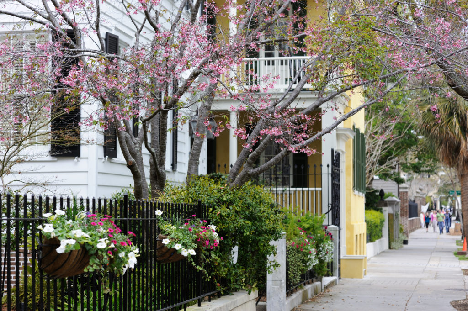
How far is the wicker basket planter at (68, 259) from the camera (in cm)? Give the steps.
Edge pixels: (40, 257), (89, 257)
True size ≈ 36.4 cm
Size in pixels = 89 − 40 = 49 px
Focal length ≈ 600 px
Depth = focal length × true size ÷ size in pixels = 600 × 36.4 ÷ 49 = 445.7 cm
